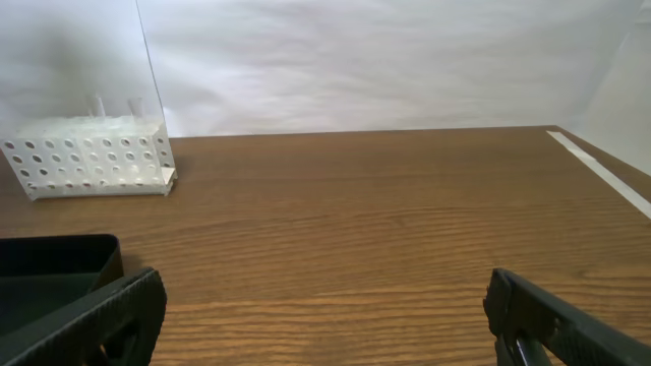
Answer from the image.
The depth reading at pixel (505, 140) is 60.5 cm.
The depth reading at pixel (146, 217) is 40.4 cm.
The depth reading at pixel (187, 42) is 52.4 cm.
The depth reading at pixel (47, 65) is 51.9 cm.
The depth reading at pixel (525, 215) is 41.8 cm.
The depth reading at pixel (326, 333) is 27.4 cm.
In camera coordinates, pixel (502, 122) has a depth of 66.1 cm.
